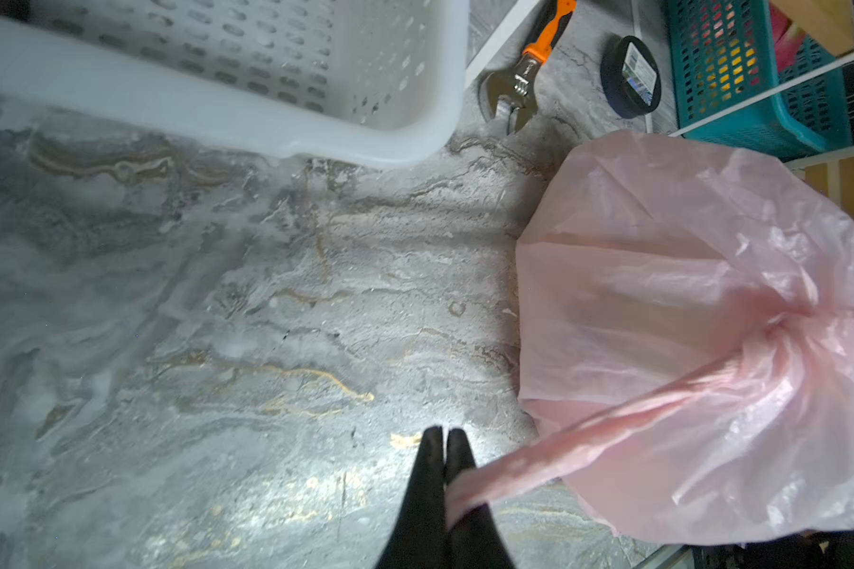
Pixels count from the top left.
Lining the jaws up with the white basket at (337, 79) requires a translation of 7.0 centimetres left and 9.6 centimetres up.
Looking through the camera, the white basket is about 21.0 centimetres away.
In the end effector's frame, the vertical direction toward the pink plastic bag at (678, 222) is up.
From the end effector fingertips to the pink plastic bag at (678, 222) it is 17.4 centimetres.
